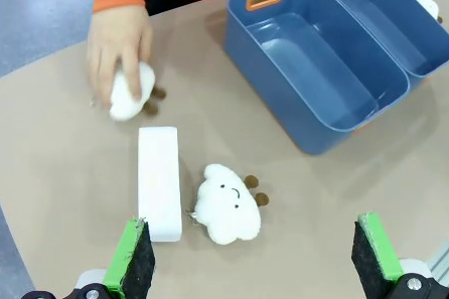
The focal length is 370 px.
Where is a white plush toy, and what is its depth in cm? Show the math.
Pixel: (227, 208)
Edges: (203, 183), (252, 237)
Apparent size = √((252 − 203)² + (237 − 183)²) = 73 px
Actual size ≈ 9.2 cm
Distance = focal length × actual size ÷ apparent size = 370 × 9.2 ÷ 73 = 46.6 cm
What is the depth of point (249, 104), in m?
0.567
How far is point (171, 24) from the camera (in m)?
0.606
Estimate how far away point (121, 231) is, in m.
0.432
